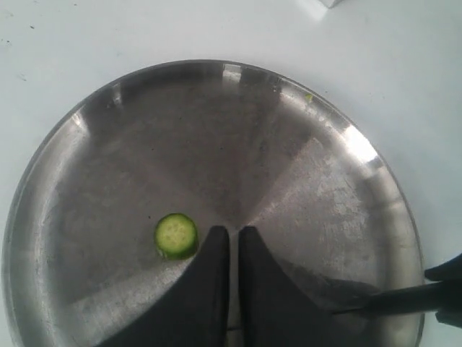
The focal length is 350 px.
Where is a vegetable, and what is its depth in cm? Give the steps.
Pixel: (177, 236)
Edges: (176, 213), (176, 259)
Apparent size = 259 - 213 = 46 px
Real size: about 2.8 cm
Distance = focal length * real size / apparent size = 350 * 2.8 / 46 = 21.3 cm
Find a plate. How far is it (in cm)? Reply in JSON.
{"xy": [109, 144], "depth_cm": 23.5}
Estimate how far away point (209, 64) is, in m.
0.271
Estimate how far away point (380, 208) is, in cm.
27.0
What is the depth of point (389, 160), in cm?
30.2
